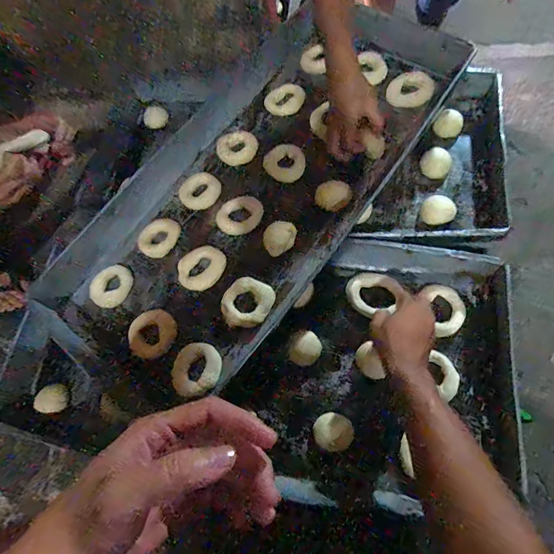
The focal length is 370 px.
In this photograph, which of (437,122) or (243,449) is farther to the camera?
(437,122)

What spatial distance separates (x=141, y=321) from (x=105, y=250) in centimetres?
17.0

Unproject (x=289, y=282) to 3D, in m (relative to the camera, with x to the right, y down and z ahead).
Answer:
(0.021, 0.009, 0.622)

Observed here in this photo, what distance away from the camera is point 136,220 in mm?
721

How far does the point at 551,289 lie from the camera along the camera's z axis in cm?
68.5

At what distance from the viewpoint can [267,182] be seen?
0.702 metres

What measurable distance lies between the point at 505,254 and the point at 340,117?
42.1 centimetres

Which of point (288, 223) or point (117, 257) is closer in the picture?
point (288, 223)

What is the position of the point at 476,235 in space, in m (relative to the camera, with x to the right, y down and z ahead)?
(0.325, -0.068, 0.602)

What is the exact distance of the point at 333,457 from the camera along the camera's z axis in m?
0.528

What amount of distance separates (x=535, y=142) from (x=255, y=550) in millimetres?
911

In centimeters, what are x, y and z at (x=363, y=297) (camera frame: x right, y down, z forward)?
(15.0, 3.5, 64.6)

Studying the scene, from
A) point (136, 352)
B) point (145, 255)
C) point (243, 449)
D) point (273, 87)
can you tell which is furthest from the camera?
point (273, 87)

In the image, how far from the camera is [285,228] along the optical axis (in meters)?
0.644

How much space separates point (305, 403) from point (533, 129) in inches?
29.82

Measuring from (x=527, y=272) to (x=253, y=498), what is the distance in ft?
2.306

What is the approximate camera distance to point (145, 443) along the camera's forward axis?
0.231m

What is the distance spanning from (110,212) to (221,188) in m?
0.203

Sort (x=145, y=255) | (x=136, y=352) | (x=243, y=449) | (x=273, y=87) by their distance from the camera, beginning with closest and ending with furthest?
(x=243, y=449)
(x=136, y=352)
(x=145, y=255)
(x=273, y=87)

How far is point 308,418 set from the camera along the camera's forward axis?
57.2 centimetres

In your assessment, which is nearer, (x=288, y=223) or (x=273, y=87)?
(x=288, y=223)

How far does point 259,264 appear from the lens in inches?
25.22

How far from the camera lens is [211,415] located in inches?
9.44
